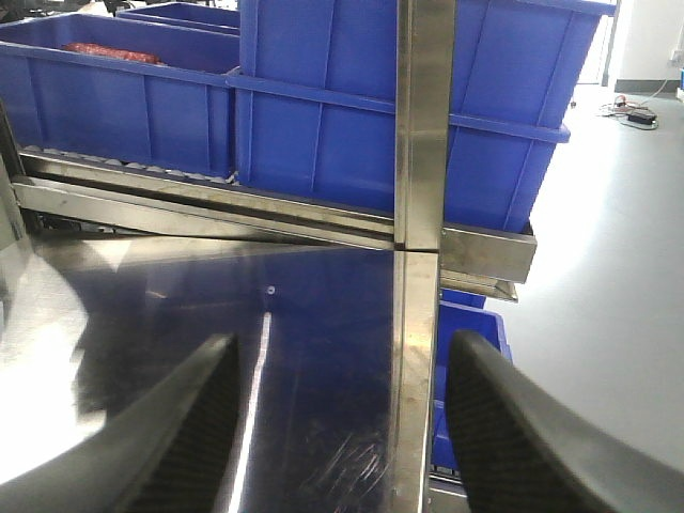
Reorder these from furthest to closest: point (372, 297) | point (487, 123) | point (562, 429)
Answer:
point (487, 123), point (372, 297), point (562, 429)

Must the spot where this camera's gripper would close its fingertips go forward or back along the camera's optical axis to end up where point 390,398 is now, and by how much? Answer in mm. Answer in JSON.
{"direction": "forward", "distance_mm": 353}

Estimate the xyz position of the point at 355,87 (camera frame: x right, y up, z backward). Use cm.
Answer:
(1.6, 20.8, -72.5)

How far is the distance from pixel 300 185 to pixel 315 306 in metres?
0.263

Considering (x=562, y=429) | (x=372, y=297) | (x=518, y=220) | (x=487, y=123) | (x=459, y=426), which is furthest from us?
(x=518, y=220)

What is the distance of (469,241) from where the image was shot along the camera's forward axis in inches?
29.73

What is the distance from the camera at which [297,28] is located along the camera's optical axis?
703 millimetres

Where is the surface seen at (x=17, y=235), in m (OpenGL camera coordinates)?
(-0.503, 0.007, -0.828)

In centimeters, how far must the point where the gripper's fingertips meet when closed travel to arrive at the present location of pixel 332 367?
40.3

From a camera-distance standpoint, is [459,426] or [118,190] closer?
[459,426]

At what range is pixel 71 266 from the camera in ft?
2.322

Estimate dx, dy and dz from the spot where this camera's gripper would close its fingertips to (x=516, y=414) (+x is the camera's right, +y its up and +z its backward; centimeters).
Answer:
(2.7, 0.2, 3.6)

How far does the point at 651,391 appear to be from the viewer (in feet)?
5.270

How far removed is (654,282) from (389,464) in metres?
2.083

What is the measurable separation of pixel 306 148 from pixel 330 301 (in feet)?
0.892

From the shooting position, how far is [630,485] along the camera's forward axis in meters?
0.065

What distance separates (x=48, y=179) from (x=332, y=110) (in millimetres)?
461

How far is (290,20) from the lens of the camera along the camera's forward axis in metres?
0.700

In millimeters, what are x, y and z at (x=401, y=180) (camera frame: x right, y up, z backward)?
(74, 77, -682)

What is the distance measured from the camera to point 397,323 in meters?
0.572

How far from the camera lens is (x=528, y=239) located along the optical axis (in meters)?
0.746

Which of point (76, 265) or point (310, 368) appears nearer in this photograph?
point (310, 368)

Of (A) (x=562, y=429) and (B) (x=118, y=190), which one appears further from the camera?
(B) (x=118, y=190)

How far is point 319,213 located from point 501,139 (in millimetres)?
272

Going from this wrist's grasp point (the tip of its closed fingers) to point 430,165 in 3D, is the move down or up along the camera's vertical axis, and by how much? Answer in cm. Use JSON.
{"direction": "up", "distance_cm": 12.3}

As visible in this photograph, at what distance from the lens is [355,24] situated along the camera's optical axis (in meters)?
0.685

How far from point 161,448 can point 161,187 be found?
774 mm
